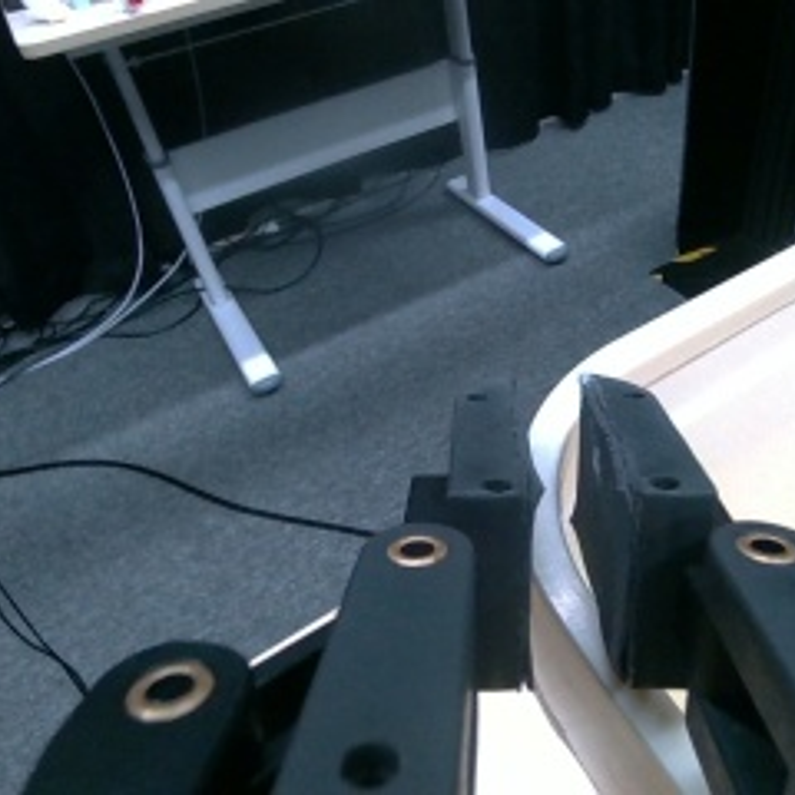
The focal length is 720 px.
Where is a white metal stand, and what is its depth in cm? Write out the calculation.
Pixel: (210, 173)
Edges: (176, 224), (479, 98)
Span in pixels = sqrt((479 - 176)^2 + (224 - 98)^2) = 328 px
Actual span: about 79.0 cm
Distance = focal length * actual span / span in pixels = 720 * 79.0 / 328 = 173.4 cm
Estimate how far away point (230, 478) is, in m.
1.355
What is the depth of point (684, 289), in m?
1.614
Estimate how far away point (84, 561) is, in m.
1.253
